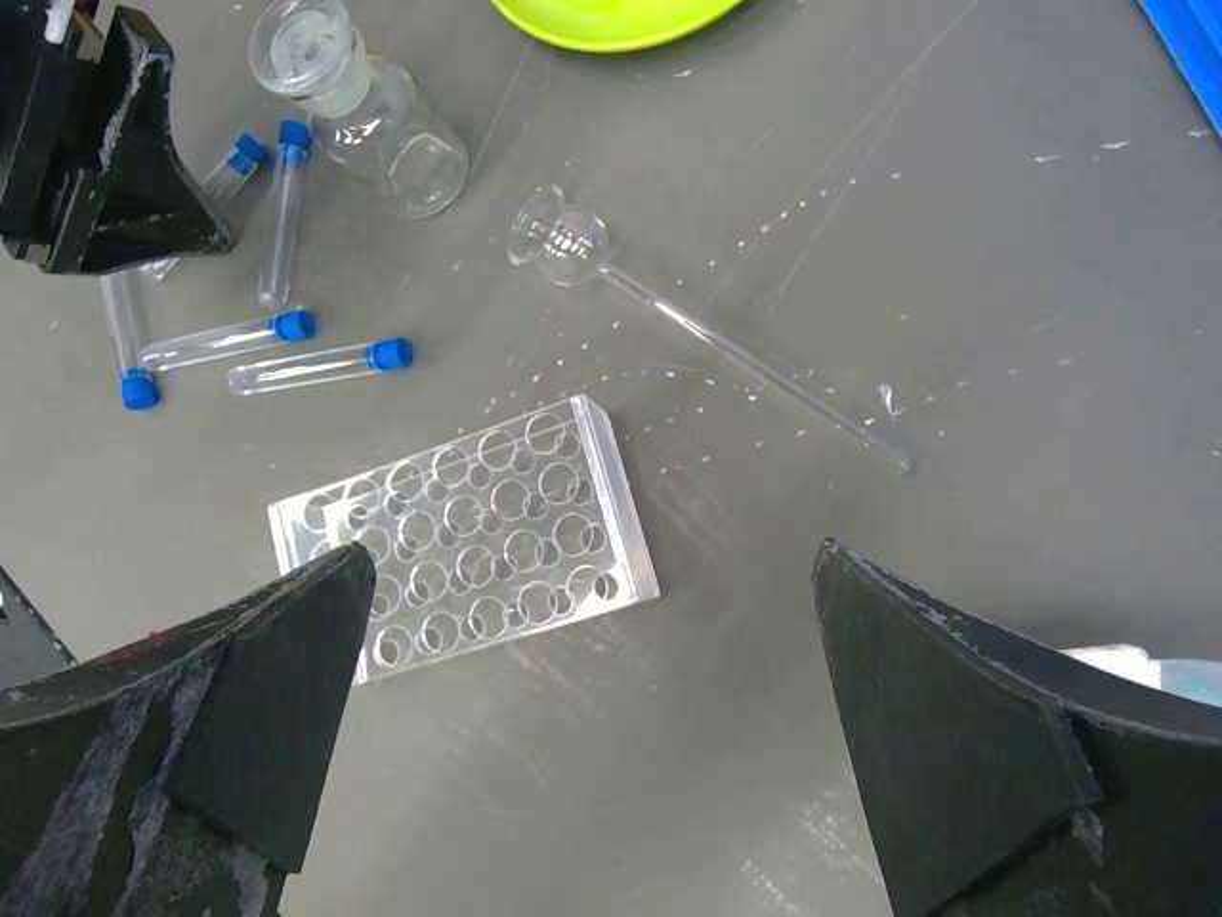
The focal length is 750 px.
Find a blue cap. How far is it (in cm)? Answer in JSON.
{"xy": [388, 354], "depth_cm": 31.2}
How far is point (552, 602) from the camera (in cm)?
25.8
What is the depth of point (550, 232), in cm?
30.5
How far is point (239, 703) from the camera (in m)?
0.096
